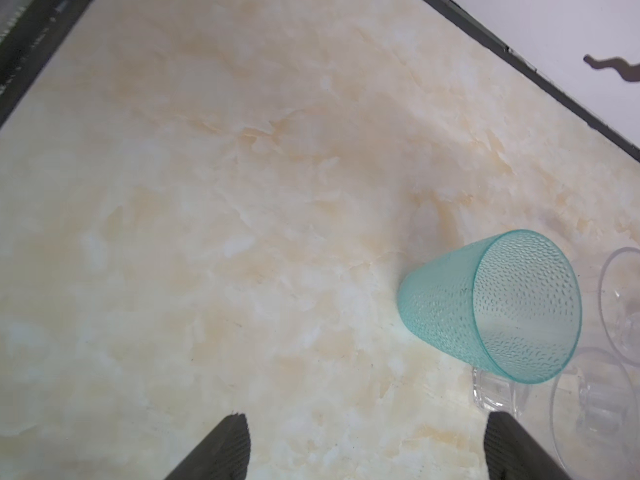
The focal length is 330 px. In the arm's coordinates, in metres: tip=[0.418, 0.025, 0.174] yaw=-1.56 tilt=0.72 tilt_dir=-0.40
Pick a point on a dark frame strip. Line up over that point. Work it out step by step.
Dark frame strip: pixel (488, 42)
Going straight down, the gripper lands at: (289, 361)
Offset right in the image ≈ 0.212 m
Offset up in the image ≈ 0.315 m
Image right, in the arm's axes = (cos(yaw), sin(yaw)) = (cos(-1.56), sin(-1.56)) = (0.011, -1.000)
Image up, in the arm's axes = (-sin(yaw), cos(yaw)) = (1.000, 0.011)
Move = offset right * image right + offset up * image up = 0.212 * (0.011, -1.000) + 0.315 * (1.000, 0.011) = (0.317, -0.209) m
Target = tip + move = (0.418, 0.025) + (0.317, -0.209) = (0.735, -0.184) m
Length of the move = sqrt(0.317^2 + (-0.209)^2) = 0.380 m
Already lined up (within 0.02 m)? 0.380 >= 0.02, so no
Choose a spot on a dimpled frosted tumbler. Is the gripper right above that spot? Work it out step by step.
Dimpled frosted tumbler: pixel (472, 308)
Going straight down, the gripper lands at: (289, 361)
Offset right in the image ≈ 0.078 m
Offset up in the image ≈ 0.034 m
Image right, in the arm's axes = (cos(yaw), sin(yaw)) = (cos(-1.56), sin(-1.56)) = (0.011, -1.000)
Image up, in the arm's axes = (-sin(yaw), cos(yaw)) = (1.000, 0.011)
Move = offset right * image right + offset up * image up = 0.078 * (0.011, -1.000) + 0.034 * (1.000, 0.011) = (0.035, -0.078) m
Target = tip + move = (0.418, 0.025) + (0.035, -0.078) = (0.453, -0.053) m
Length of the move = sqrt(0.035^2 + (-0.078)^2) = 0.085 m
Lined up (within 0.02 m)? 0.085 >= 0.02, so no
